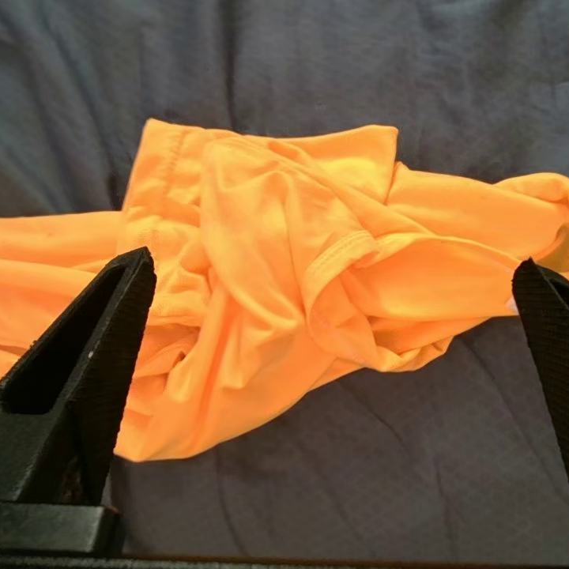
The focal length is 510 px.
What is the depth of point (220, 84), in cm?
35.7
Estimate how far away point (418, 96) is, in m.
0.34
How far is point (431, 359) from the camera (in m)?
0.29
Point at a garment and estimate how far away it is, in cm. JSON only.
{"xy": [337, 255], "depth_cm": 26.2}
